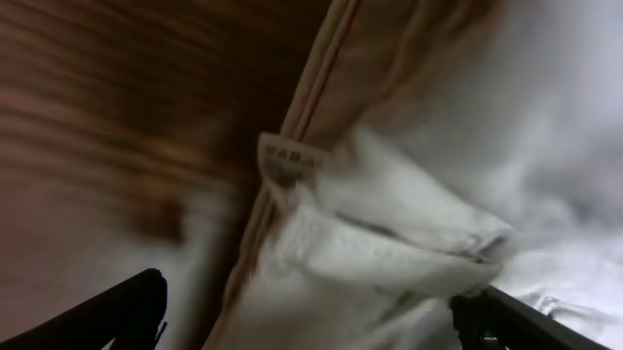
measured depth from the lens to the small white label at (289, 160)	100 mm
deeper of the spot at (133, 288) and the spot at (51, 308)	the spot at (51, 308)
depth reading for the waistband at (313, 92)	98 mm
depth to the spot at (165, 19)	85 mm
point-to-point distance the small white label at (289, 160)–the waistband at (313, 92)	23 mm
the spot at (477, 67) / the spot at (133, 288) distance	117 mm
